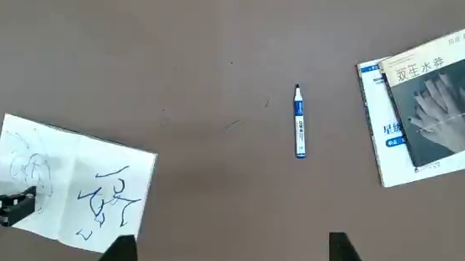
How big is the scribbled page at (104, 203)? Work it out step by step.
Physical size: about 20.6 cm
Edges: (94, 250), (118, 145)
Size in the image = sqrt((118 - 94)^2 + (250 - 145)^2) = 108 px
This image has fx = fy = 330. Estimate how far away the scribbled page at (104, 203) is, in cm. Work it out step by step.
Distance from the camera = focal length * physical size / size in the image = 330 * 20.6 / 108 = 62.9 cm
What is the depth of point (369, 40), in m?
0.596
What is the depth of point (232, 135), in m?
0.610
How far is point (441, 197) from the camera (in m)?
0.623
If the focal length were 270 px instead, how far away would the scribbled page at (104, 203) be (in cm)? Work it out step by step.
Distance from the camera = focal length * physical size / size in the image = 270 * 20.6 / 108 = 51.5 cm
